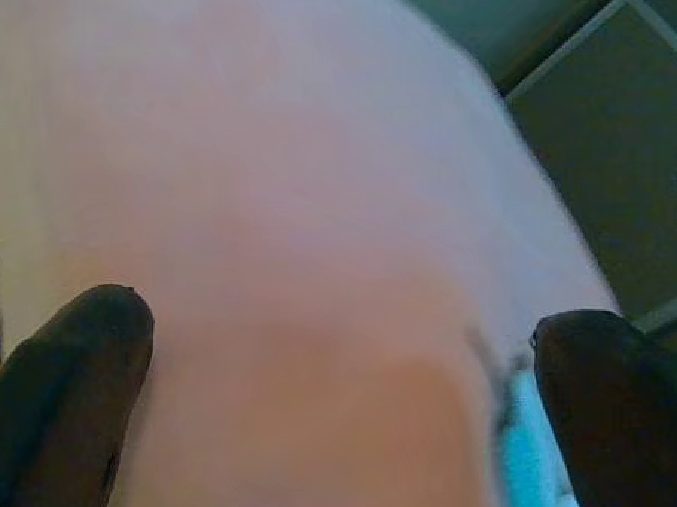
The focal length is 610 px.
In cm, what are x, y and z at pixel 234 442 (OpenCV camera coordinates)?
(-1.8, 3.3, 10.2)

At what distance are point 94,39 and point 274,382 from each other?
0.110 meters

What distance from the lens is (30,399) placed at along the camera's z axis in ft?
0.213

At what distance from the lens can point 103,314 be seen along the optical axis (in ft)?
0.284

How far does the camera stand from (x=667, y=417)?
0.074 meters

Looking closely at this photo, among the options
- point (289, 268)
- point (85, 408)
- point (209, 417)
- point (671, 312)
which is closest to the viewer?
point (85, 408)

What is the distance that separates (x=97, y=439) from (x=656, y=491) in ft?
0.228

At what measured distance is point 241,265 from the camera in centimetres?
12.4

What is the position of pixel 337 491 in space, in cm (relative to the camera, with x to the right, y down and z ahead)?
(0.0, 4.2, 10.3)

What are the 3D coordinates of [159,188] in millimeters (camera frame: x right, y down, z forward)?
(-40, -14, 132)

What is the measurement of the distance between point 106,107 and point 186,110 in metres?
0.020

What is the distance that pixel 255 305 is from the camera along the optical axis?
11.9 centimetres

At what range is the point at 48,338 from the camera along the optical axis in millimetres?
77

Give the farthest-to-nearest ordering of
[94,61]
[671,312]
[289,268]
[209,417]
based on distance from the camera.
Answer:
[671,312] > [94,61] > [289,268] > [209,417]

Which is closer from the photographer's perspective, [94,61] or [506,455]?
[506,455]

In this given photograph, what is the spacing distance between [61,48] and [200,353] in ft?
0.336

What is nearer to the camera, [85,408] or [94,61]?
[85,408]

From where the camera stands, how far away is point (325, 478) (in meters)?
0.104

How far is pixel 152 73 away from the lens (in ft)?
0.516

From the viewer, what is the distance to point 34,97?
0.153 meters

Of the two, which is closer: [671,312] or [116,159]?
[116,159]

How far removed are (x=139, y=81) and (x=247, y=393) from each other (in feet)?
0.304

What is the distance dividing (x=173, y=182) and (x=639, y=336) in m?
0.096
